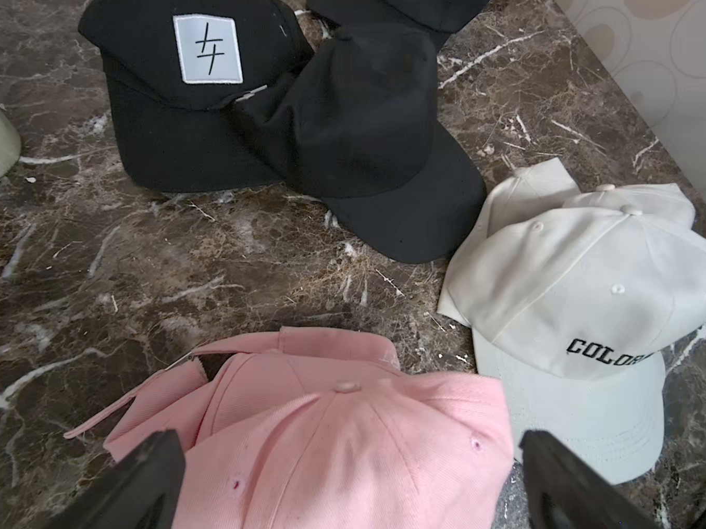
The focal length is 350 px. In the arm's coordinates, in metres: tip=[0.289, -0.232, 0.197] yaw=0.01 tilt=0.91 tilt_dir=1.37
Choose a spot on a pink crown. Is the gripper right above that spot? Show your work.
Pink crown: pixel (339, 484)
Spot straight below the gripper: (307, 432)
Error right in the image ≈ 0.013 m
Error up in the image ≈ -0.017 m
Image right, in the arm's axes = (cos(yaw), sin(yaw)) = (cos(0.01), sin(0.01)) = (1.000, 0.010)
Image up, in the arm's axes = (-sin(yaw), cos(yaw)) = (-0.010, 1.000)
Move = error right × image right + error up × image up = 0.013 × (1.000, 0.010) + (-0.017) × (-0.010, 1.000) = (0.013, -0.017) m
Target = tip + move = (0.289, -0.232) + (0.013, -0.017) = (0.302, -0.249) m
Distance to move = √(0.013² + (-0.017)²) = 0.021 m
Lined up (within 0.02 m)? 0.021 ≥ 0.02, so no
